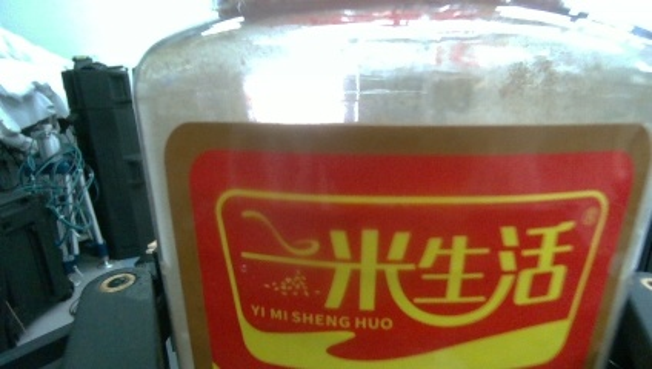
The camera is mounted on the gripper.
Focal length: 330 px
Operator: Which of the point at [65, 315] or the point at [114, 214] is the shorter distance from the camera?
Robot: the point at [65, 315]
Operator: Which of the point at [133, 254] or the point at [59, 263] is the shorter distance from the camera?
Robot: the point at [59, 263]
Operator: Need depth of the point at [68, 295] from the camera.
Robot: 177 centimeters
Operator: Camera distance of the point at [66, 126]?
Robot: 193 centimeters
Operator: How far into the scene is the point at [99, 183], counting from the camera?
Robot: 200 centimeters
